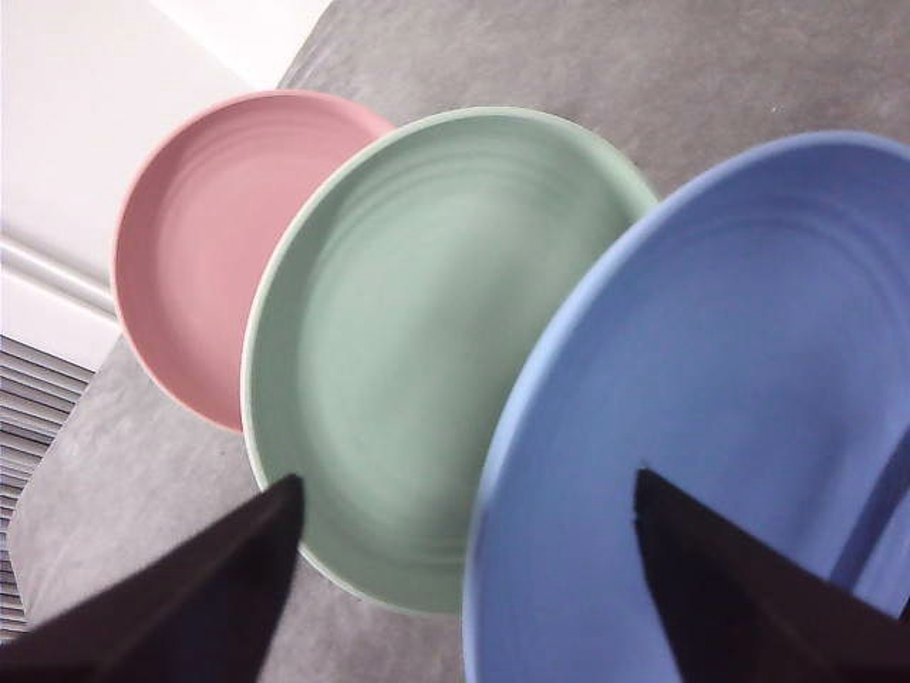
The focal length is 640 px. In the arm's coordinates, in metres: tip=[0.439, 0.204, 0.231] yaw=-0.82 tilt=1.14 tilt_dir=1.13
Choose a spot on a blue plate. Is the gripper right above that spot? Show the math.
Blue plate: pixel (728, 355)
Where the gripper would land: (510, 514)
Offset right in the image ≈ 0.041 m
Offset up in the image ≈ 0.048 m
Image right, in the arm's axes = (cos(yaw), sin(yaw)) = (cos(-0.82), sin(-0.82)) = (0.682, -0.731)
Image up, in the arm's axes = (-sin(yaw), cos(yaw)) = (0.731, 0.682)
Move = offset right × image right + offset up × image up = 0.041 × (0.682, -0.731) + 0.048 × (0.731, 0.682) = (0.063, 0.003) m
New position = tip + move = (0.439, 0.204) + (0.063, 0.003) = (0.502, 0.207) m
Distance to move = √(0.063² + 0.003²) = 0.063 m
Lined up (within 0.02 m)? 0.063 ≥ 0.02, so no
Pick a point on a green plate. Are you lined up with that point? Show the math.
Green plate: pixel (415, 281)
Where the gripper would land: (510, 514)
Offset right in the image ≈ -0.056 m
Offset up in the image ≈ 0.113 m
Image right, in the arm's axes = (cos(yaw), sin(yaw)) = (cos(-0.82), sin(-0.82)) = (0.682, -0.731)
Image up, in the arm's axes = (-sin(yaw), cos(yaw)) = (0.731, 0.682)
Move = offset right × image right + offset up × image up = -0.056 × (0.682, -0.731) + 0.113 × (0.731, 0.682) = (0.044, 0.118) m
New position = tip + move = (0.439, 0.204) + (0.044, 0.118) = (0.483, 0.322) m
Distance to move = √(0.044² + 0.118²) = 0.126 m
Lined up (within 0.02 m)? 0.126 ≥ 0.02, so no
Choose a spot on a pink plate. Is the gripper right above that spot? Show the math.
Pink plate: pixel (213, 199)
Where the gripper would land: (510, 514)
Offset right in the image ≈ -0.187 m
Offset up in the image ≈ 0.223 m
Image right, in the arm's axes = (cos(yaw), sin(yaw)) = (cos(-0.82), sin(-0.82)) = (0.682, -0.731)
Image up, in the arm's axes = (-sin(yaw), cos(yaw)) = (0.731, 0.682)
Move = offset right × image right + offset up × image up = -0.187 × (0.682, -0.731) + 0.223 × (0.731, 0.682) = (0.035, 0.289) m
New position = tip + move = (0.439, 0.204) + (0.035, 0.289) = (0.474, 0.493) m
Distance to move = √(0.035² + 0.289²) = 0.291 m
Lined up (within 0.02 m)? 0.291 ≥ 0.02, so no
